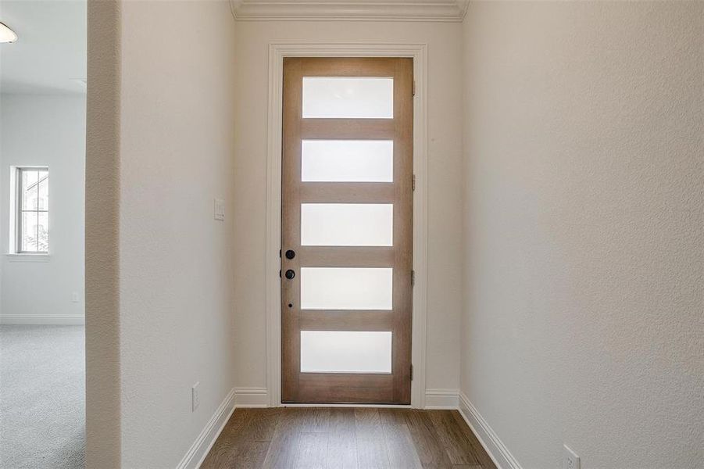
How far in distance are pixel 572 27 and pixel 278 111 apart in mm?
1757

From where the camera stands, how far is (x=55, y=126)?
4.67 metres

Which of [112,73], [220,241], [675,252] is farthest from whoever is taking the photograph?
[220,241]

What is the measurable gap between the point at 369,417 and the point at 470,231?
1344mm

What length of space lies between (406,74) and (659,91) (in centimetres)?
180

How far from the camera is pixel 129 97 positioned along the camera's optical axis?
4.02 feet

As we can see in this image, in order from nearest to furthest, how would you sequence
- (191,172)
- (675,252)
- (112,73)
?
(675,252)
(112,73)
(191,172)

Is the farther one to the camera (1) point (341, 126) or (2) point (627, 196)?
(1) point (341, 126)

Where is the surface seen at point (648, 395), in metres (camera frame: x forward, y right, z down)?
(0.95, 0.77, 0.42)

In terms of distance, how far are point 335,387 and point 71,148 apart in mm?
4599

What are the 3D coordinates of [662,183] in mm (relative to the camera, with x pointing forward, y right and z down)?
(919, 777, -128)

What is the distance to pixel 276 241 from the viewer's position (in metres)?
2.48

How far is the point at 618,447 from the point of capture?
106 cm

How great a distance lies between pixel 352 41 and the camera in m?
2.50

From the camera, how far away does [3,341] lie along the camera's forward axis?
3918 millimetres

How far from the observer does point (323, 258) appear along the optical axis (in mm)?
2523

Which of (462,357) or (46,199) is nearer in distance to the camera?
(462,357)

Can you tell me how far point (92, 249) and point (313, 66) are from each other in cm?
191

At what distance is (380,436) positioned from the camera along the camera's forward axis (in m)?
2.12

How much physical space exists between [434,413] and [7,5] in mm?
4348

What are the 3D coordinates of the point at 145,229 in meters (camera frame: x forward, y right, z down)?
(1.33, -0.75, -0.02)

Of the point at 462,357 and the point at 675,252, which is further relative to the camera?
the point at 462,357

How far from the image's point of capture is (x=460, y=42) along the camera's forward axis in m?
2.51
